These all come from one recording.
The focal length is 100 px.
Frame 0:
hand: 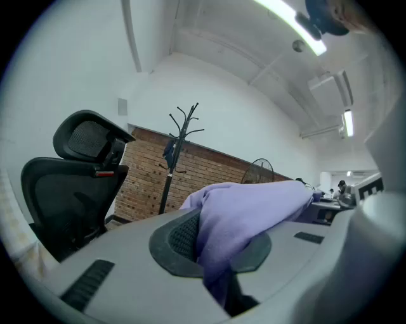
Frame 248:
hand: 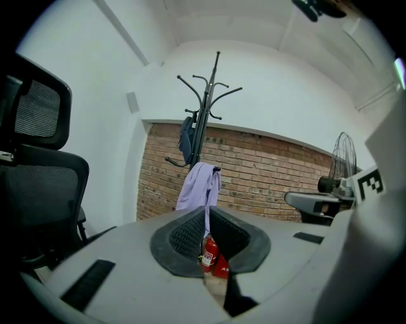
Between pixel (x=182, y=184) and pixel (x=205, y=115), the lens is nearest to pixel (x=205, y=115).
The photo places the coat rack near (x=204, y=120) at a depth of 0.48 meters.
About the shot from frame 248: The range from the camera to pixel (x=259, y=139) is 0.84 meters.
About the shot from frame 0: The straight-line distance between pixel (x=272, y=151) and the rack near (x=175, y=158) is 1.77 meters.
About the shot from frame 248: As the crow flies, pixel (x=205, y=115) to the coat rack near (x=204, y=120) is 0.03 meters.
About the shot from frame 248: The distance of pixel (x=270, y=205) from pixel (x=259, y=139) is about 0.65 meters.
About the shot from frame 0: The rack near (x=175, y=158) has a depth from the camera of 0.88 meters.
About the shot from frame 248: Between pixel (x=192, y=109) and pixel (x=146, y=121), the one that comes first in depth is pixel (x=192, y=109).
